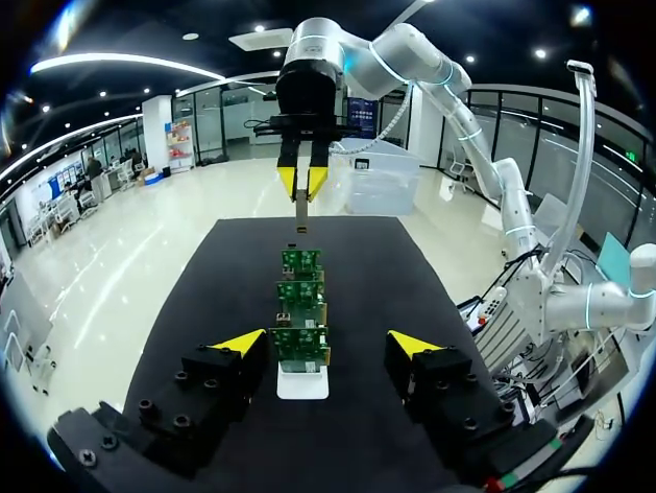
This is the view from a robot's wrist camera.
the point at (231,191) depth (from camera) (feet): 10.8
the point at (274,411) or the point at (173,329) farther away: point at (173,329)
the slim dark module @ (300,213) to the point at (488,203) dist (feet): 16.1
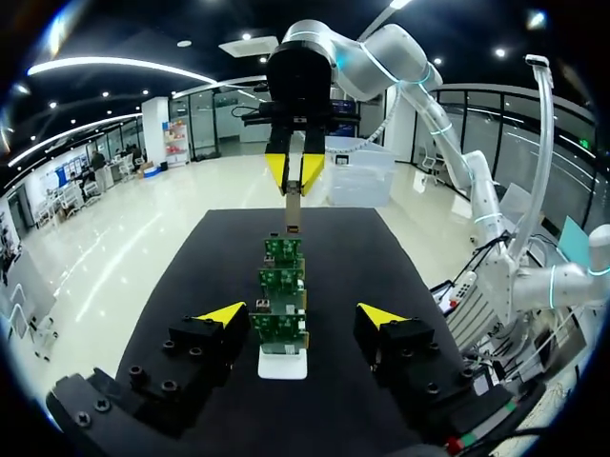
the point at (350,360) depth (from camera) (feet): 1.0
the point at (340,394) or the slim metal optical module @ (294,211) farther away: point at (340,394)
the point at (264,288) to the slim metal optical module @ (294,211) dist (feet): 0.5
